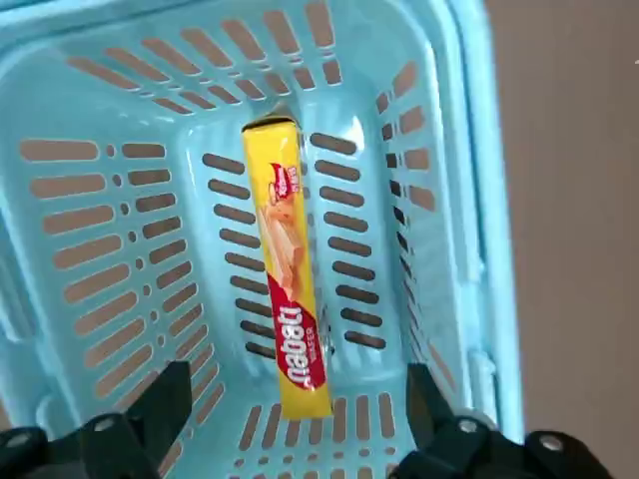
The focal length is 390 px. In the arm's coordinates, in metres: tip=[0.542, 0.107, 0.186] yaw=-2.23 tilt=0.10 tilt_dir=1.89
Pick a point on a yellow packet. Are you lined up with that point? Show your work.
Yellow packet: at (289, 309)
Spot straight below the gripper: (318, 293)
Offset right in the picture ~ -0.019 m
Offset up in the picture ~ -0.008 m
Picture right, in the arm's axes = (cos(yaw), sin(yaw)) = (cos(-2.23), sin(-2.23)) = (-0.612, -0.790)
Picture up, in the arm's axes = (-sin(yaw), cos(yaw)) = (0.790, -0.612)
Move = offset right * picture right + offset up * picture up = -0.019 * (-0.612, -0.790) + (-0.008) * (0.790, -0.612) = (0.005, 0.020) m
Target = tip + move = (0.542, 0.107) + (0.005, 0.020) = (0.547, 0.127) m
Distance to move = sqrt(0.005**2 + 0.020**2) = 0.021 m
Lined up (within 0.02 m)? 0.021 >= 0.02, so no
